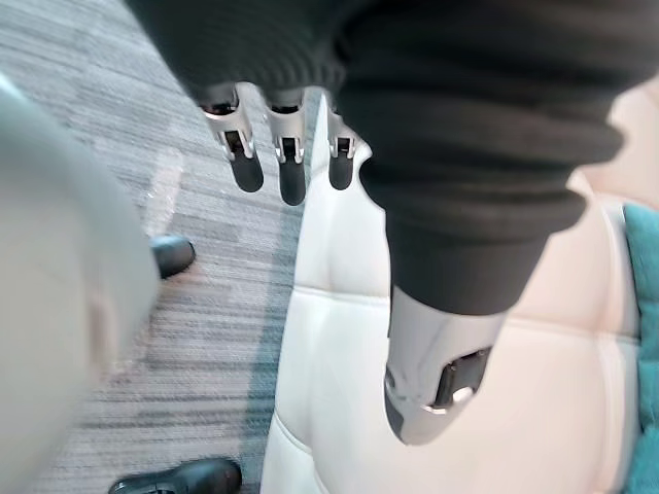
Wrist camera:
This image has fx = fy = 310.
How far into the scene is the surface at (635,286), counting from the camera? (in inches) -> 16in
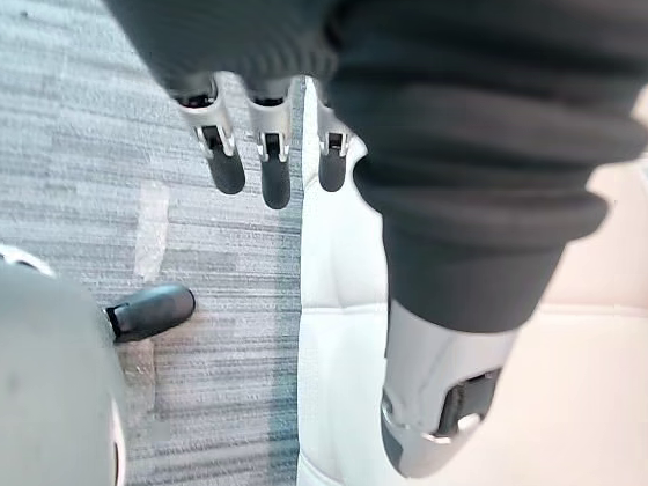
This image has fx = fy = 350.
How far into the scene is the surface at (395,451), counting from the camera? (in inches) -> 4in
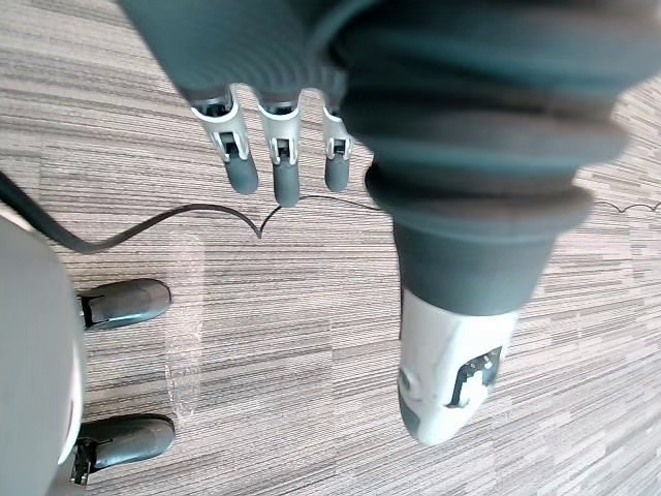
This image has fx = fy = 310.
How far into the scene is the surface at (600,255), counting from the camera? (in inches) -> 48in
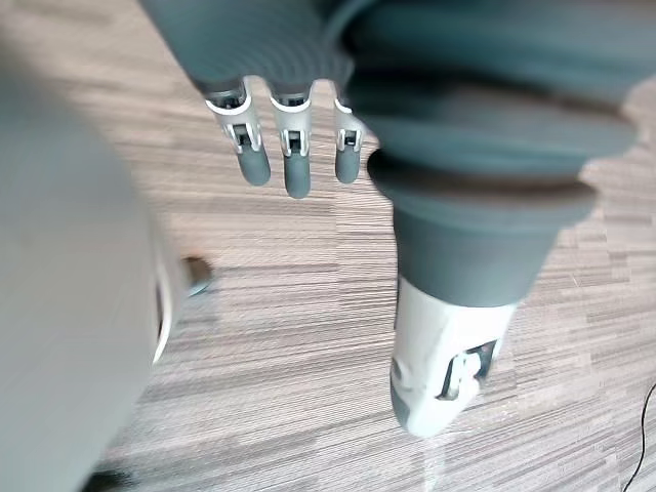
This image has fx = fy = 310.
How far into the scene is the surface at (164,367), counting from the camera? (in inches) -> 19in
